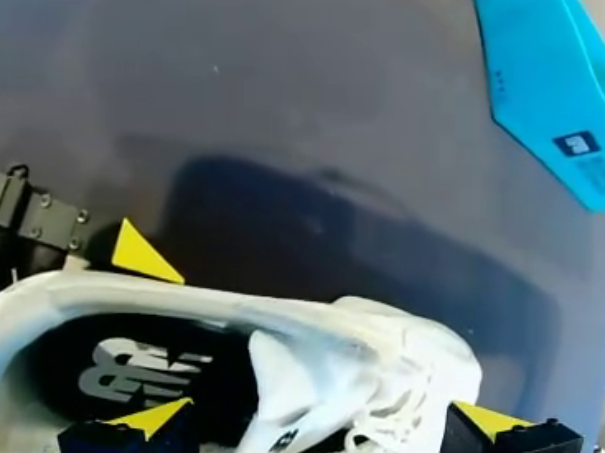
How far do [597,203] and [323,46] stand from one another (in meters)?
0.543

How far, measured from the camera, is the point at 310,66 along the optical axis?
0.245 m

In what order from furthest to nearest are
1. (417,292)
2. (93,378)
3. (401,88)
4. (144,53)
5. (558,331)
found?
(558,331) → (401,88) → (417,292) → (144,53) → (93,378)

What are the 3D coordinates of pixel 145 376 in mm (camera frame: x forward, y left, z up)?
(133, 71, -64)

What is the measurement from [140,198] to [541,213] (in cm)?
44.7

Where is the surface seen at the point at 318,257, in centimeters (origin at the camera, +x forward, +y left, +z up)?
(22.4, -1.1, -2.0)

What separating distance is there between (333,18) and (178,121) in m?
0.168

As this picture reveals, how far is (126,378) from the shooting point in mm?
128

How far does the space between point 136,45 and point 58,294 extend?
0.584ft

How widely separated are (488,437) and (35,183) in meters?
0.233

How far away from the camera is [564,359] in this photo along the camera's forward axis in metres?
0.385

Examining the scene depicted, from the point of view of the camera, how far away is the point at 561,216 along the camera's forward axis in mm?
412

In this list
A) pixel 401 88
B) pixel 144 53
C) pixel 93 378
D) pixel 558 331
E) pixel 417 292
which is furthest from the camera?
pixel 558 331

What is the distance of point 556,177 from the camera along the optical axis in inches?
16.58

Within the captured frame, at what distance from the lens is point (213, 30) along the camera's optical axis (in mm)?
215

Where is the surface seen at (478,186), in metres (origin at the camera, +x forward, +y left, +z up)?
(0.315, -0.174, 0.045)

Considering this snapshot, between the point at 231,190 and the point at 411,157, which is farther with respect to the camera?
the point at 411,157

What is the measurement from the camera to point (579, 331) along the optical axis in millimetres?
420

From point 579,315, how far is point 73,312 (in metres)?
0.633

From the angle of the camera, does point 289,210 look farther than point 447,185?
No

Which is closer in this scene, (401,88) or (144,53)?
(144,53)

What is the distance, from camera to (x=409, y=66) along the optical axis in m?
0.296

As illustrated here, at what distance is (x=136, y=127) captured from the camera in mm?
184
